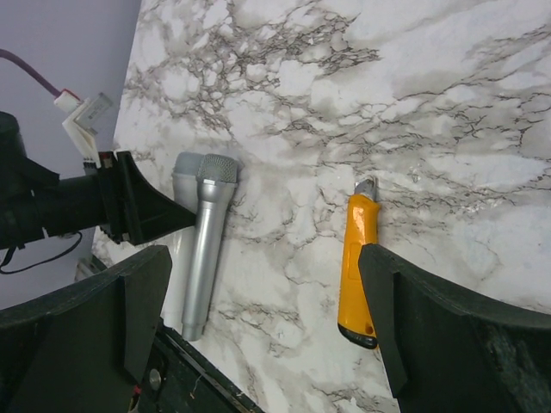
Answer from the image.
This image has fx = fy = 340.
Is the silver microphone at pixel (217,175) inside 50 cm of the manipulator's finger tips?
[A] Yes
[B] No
[A]
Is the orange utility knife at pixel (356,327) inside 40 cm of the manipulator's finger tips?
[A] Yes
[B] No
[A]
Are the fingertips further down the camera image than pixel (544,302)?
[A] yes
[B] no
[B]
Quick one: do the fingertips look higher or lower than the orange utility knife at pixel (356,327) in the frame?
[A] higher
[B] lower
[A]
